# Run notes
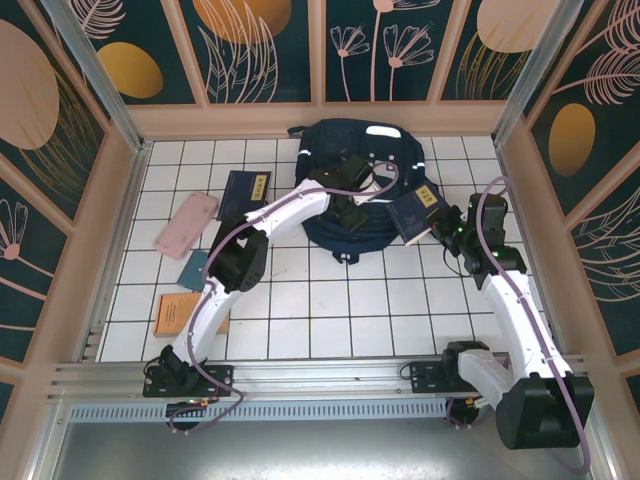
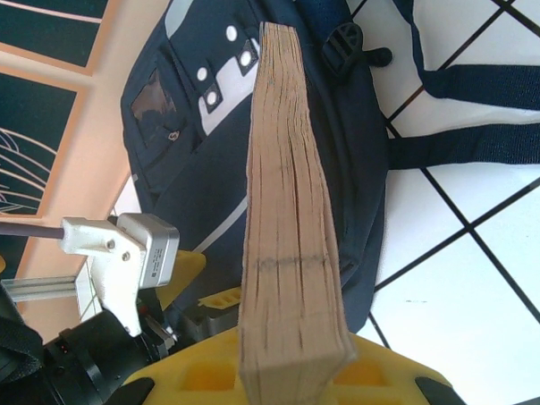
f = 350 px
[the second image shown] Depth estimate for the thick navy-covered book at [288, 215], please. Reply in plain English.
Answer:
0.068 m from the camera.
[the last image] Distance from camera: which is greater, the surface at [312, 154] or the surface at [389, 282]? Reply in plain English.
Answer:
The surface at [389, 282] lies farther out.
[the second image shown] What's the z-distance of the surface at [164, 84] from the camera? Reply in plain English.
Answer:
About 0.424 m.
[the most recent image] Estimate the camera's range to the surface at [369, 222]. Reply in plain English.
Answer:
I'd say 0.234 m.
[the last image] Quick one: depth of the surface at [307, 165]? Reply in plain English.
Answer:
It's about 0.076 m away.
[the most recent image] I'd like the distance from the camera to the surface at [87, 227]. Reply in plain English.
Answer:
It's roughly 0.221 m from the lens.
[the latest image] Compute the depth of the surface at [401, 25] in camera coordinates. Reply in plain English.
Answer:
About 0.271 m.
